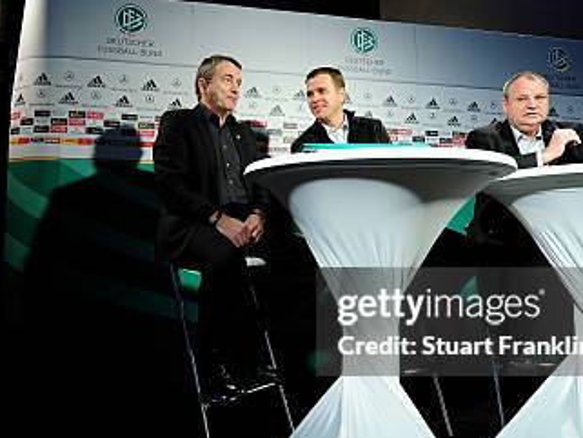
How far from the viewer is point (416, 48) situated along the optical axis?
441 cm

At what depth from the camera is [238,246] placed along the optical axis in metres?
2.21

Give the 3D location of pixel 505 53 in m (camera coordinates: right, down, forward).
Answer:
(1.53, -1.20, 4.70)

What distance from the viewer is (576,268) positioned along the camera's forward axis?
1.68 m

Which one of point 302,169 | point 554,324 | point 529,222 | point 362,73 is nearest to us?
point 302,169

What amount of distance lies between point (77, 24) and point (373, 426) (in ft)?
9.97

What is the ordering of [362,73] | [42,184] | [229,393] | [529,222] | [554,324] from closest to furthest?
[529,222] < [229,393] < [554,324] < [42,184] < [362,73]

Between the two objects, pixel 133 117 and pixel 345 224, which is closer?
pixel 345 224

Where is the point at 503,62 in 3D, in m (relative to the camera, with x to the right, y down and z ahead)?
(1.51, -1.13, 4.68)

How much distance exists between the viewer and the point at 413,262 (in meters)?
1.52

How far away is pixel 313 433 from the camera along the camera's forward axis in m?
1.51

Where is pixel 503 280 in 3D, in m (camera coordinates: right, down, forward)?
(0.83, 0.24, 2.60)

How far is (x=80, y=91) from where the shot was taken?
355 cm

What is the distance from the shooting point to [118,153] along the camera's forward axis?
3621 mm

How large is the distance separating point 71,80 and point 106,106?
0.25 m

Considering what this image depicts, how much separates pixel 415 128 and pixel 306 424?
316 cm

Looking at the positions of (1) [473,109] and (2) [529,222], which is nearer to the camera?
(2) [529,222]

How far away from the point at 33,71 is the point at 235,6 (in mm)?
1340

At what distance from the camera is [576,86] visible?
4.93 metres

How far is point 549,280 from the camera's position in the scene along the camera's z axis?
262 centimetres

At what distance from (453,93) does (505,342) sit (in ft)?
6.95

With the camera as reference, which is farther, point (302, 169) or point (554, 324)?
point (554, 324)

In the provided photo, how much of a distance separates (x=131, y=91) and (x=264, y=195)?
65.7 inches
